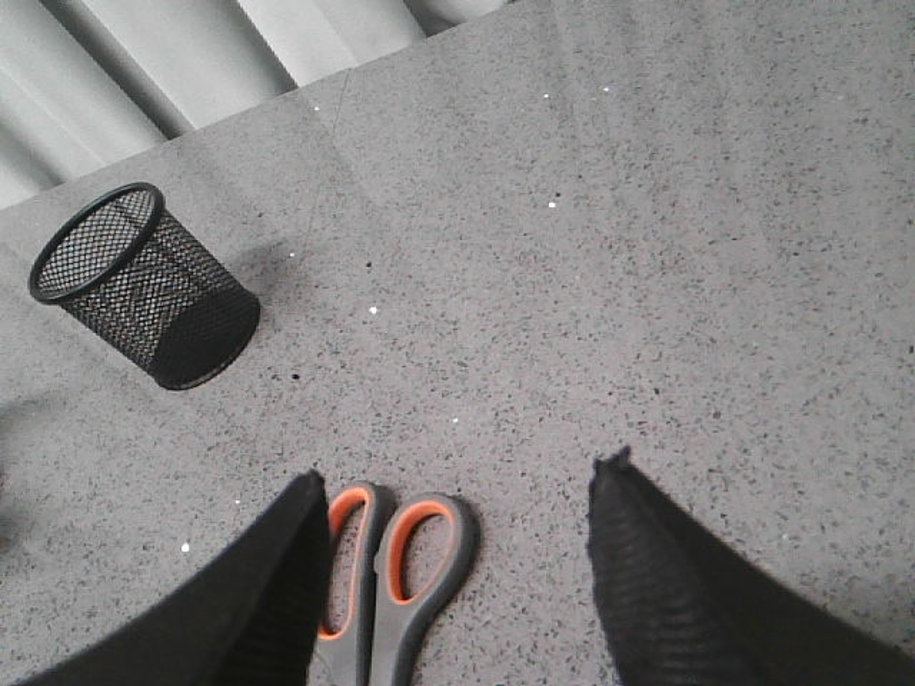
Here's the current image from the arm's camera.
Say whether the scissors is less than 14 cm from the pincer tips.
nope
